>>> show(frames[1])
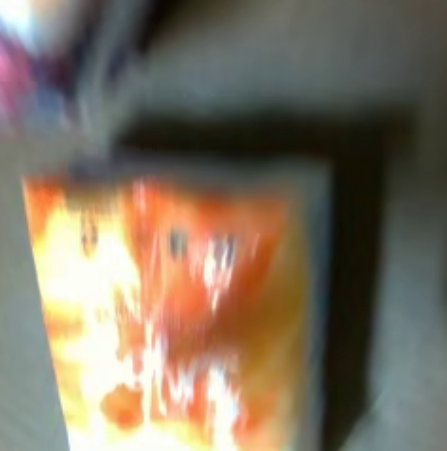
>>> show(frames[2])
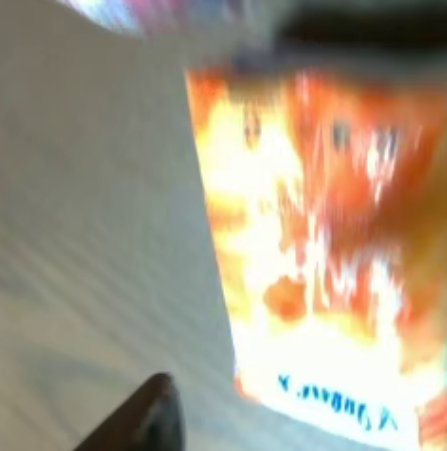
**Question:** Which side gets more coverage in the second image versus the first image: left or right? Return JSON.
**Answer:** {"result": "left"}

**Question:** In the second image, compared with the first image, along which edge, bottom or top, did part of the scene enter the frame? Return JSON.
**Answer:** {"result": "bottom"}

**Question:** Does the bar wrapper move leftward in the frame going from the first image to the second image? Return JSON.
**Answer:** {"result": "no"}

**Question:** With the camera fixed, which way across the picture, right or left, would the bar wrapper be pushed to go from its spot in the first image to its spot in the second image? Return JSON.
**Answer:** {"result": "right"}

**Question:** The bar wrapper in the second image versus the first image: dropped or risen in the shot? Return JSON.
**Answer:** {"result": "risen"}

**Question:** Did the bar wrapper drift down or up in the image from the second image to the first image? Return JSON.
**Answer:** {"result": "down"}

